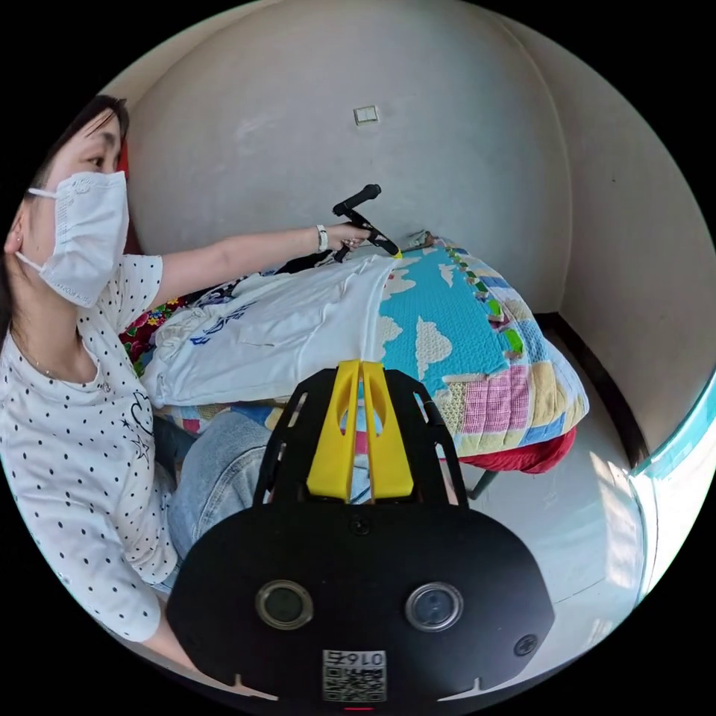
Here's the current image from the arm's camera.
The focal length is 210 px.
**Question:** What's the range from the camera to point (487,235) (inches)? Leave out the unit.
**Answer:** 36.6

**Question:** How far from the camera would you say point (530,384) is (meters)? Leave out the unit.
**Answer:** 0.220

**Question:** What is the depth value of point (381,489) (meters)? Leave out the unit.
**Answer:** 0.059

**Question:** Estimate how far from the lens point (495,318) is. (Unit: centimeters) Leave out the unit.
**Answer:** 29.3

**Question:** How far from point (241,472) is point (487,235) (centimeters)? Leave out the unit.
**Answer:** 141.0

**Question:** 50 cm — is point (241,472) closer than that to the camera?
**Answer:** yes

